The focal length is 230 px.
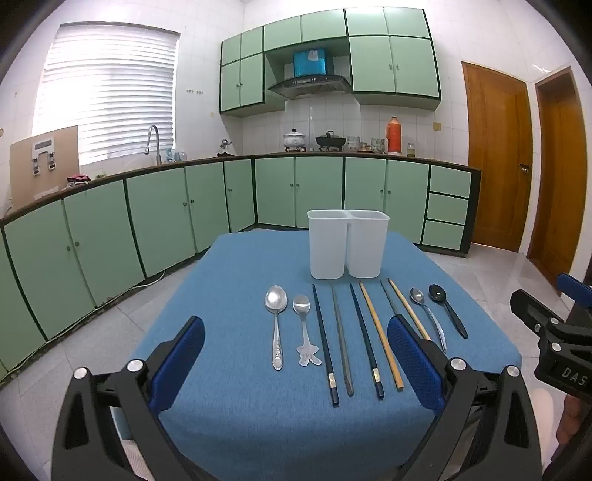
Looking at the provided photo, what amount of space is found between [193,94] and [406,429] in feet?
8.94

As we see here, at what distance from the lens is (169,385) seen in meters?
0.07

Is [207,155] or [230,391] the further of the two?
[207,155]

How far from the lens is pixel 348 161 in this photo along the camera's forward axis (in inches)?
69.38

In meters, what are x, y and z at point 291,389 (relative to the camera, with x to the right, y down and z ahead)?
(-0.006, 0.151, 0.216)

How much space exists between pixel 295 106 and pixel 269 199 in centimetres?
117.6

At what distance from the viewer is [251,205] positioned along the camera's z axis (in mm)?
2285

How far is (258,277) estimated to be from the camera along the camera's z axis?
0.44 metres

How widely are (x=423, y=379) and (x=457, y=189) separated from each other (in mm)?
1924

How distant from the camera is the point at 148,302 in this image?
1153mm

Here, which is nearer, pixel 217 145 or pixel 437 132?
pixel 437 132

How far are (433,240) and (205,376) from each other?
1.96 metres

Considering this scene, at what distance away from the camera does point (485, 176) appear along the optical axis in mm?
1640

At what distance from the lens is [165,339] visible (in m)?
0.28

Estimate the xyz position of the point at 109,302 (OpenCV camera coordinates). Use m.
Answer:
(-1.176, 0.321, 1.041)

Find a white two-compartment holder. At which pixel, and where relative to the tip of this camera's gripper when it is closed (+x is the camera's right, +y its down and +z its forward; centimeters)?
[347, 244], offset (9.3, -4.9, 27.6)

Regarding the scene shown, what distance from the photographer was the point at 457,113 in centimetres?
152.0

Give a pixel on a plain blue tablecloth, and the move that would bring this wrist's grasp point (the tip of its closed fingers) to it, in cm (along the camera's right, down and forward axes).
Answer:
(240,425), offset (-5.5, 13.7, 4.0)

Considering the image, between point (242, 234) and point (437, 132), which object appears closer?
point (242, 234)
